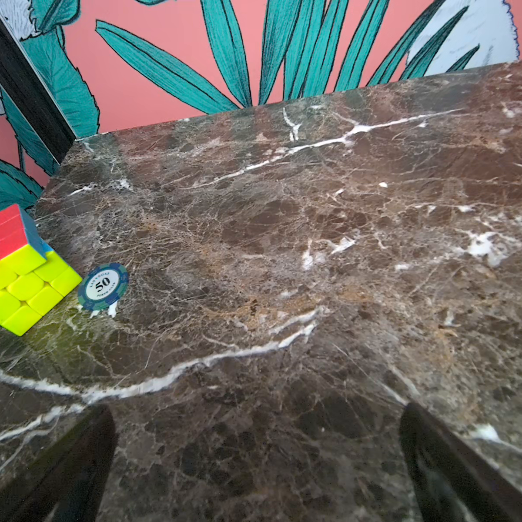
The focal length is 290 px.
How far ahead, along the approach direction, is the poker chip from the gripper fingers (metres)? 0.130 meters
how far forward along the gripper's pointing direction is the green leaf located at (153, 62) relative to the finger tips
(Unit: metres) 0.362 meters
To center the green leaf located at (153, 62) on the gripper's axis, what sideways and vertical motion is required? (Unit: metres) 0.125 meters left / 0.122 meters up
